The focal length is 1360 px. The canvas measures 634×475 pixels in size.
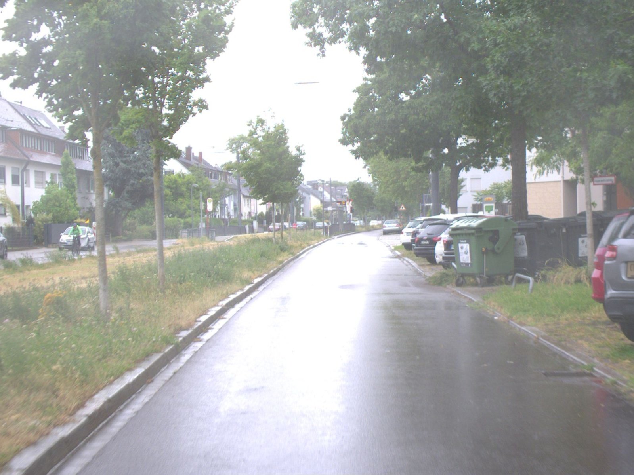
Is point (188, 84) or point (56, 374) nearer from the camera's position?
point (56, 374)

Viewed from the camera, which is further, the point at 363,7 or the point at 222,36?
the point at 363,7

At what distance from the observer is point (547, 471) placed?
8.21 meters

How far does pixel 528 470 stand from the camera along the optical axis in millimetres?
8113

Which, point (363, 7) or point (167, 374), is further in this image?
point (363, 7)

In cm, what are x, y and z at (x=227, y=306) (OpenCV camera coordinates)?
(-141, 107, 2129)

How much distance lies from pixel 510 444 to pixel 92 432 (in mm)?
2850

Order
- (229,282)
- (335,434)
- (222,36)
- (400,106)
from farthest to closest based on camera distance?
(400,106), (229,282), (222,36), (335,434)

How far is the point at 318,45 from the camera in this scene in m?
32.5

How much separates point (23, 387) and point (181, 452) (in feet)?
7.20

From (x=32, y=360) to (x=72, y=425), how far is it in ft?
6.96

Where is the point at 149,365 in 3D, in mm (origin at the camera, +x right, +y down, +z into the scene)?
(-1603, 1214, 12979)

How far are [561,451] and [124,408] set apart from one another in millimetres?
3465

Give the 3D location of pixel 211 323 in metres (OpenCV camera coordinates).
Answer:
(-1.40, 1.14, 17.97)

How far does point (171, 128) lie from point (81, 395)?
511 inches

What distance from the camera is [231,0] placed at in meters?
21.7

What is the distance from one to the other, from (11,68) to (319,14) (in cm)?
1489

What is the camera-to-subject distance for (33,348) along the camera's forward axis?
11566 millimetres

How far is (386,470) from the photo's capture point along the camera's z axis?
8.23m

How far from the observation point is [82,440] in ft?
29.2

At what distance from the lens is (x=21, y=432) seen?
873 cm

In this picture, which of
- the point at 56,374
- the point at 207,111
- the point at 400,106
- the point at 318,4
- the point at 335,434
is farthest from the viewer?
the point at 400,106

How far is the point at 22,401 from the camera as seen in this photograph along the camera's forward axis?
9920 mm
